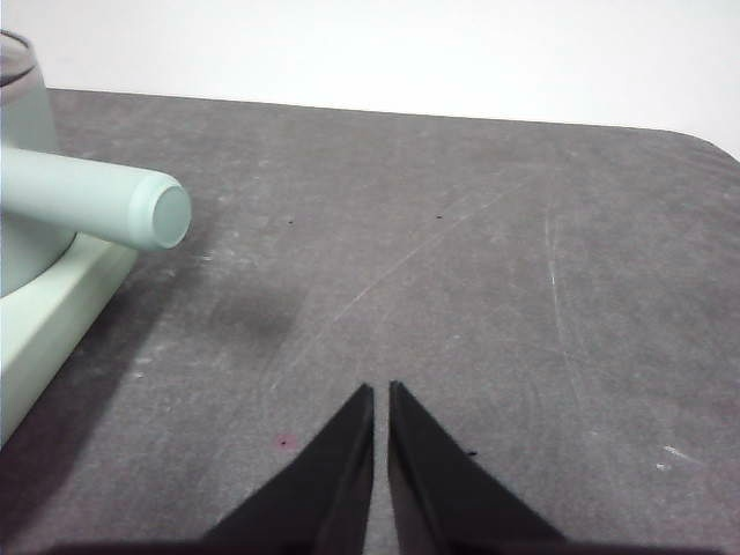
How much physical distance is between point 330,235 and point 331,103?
336 millimetres

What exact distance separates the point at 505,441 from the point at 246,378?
0.451 ft

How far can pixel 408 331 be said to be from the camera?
0.32m

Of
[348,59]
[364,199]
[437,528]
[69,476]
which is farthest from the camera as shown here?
[348,59]

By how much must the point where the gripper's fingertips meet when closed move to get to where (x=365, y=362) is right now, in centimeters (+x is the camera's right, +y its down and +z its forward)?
(-0.9, 2.0, 17.3)

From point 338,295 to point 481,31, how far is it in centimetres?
45.2

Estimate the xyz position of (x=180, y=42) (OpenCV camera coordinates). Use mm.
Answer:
(-245, -289, 646)

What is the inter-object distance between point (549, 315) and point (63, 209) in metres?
0.28

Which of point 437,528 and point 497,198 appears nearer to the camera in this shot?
point 437,528

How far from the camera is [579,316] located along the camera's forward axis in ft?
1.14

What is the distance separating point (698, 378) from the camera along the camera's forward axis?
0.31 meters

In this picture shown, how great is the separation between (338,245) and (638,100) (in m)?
0.51

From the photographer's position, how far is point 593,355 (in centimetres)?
31.7

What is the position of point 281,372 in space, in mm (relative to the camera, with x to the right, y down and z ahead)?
(-54, 53, 285)

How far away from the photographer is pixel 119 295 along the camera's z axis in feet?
1.08

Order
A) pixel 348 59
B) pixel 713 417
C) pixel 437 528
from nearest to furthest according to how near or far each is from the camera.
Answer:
pixel 437 528, pixel 713 417, pixel 348 59

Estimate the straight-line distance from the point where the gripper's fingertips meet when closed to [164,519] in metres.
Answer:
0.14

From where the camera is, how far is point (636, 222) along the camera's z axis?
1.546 feet

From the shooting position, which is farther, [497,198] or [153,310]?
[497,198]

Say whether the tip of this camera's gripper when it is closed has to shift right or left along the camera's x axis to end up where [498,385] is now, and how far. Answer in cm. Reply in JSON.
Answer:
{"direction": "right", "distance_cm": 6.5}

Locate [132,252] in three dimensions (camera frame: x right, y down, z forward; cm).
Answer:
(-14.2, -1.3, 30.0)

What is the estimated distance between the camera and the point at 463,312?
34.2 centimetres

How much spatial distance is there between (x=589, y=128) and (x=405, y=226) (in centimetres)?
39.3

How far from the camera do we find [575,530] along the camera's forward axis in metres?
0.22

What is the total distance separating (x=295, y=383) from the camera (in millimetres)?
280

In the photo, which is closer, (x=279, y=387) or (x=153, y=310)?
(x=279, y=387)

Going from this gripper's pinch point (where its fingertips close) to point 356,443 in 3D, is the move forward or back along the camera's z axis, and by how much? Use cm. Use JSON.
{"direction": "back", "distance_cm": 3.2}
